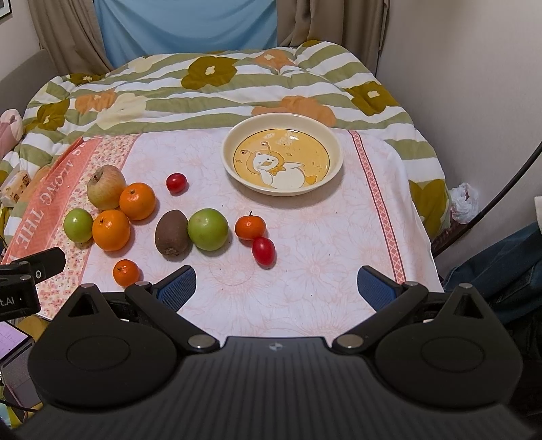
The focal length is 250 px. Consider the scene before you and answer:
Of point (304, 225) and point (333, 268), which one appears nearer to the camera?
point (333, 268)

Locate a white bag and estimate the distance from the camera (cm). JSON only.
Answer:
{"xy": [464, 201], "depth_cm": 73.4}

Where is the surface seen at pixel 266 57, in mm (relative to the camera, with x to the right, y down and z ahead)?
(-42, -763, 1096)

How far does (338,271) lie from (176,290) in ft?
0.82

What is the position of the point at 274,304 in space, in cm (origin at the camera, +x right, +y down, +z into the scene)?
(0.0, 11.4, 29.1)

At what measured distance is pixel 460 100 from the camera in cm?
72.6

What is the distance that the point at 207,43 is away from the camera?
132.5 centimetres

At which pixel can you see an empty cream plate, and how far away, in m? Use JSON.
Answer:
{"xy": [334, 149], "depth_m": 0.424}

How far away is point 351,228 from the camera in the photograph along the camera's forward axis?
356 mm

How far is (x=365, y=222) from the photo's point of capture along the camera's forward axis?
0.36 m

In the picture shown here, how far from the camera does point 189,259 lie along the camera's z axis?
324 millimetres

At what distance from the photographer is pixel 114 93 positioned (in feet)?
3.04

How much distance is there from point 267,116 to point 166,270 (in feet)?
1.08

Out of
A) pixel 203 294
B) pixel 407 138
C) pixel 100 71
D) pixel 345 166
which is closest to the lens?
pixel 203 294

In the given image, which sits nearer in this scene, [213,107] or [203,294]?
[203,294]

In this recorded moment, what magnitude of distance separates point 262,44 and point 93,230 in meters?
1.56

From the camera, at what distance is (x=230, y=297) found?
0.969ft

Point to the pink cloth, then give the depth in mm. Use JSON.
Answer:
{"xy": [305, 264], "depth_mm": 323}

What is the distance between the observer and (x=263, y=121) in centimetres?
46.6

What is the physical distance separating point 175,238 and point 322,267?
19.5cm
